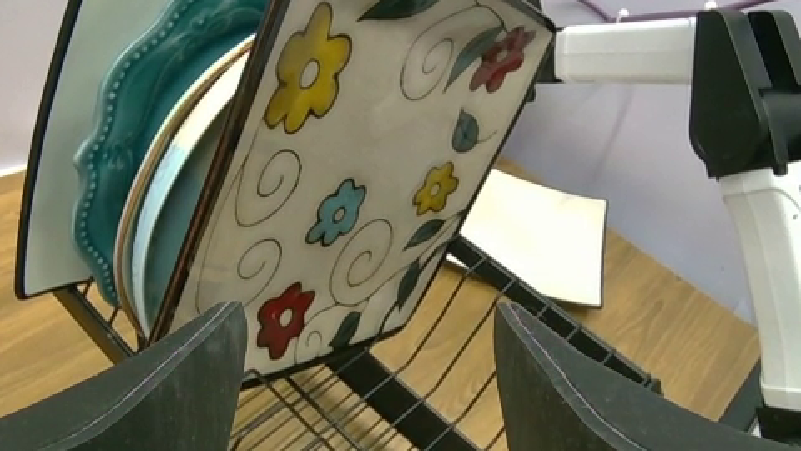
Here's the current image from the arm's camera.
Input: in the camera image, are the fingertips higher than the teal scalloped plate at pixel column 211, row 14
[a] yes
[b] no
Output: [b]
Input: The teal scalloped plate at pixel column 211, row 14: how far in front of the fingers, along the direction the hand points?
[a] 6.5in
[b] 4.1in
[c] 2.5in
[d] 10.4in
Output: [a]
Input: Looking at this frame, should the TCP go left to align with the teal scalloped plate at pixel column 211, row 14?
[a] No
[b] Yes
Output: [b]
